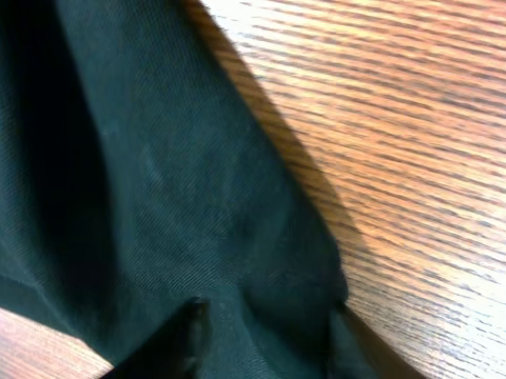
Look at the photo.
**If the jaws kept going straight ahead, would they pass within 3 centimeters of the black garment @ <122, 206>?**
No.

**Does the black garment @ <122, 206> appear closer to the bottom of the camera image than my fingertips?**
No.

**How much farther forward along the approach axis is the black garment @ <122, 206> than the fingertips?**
3.0 centimeters.

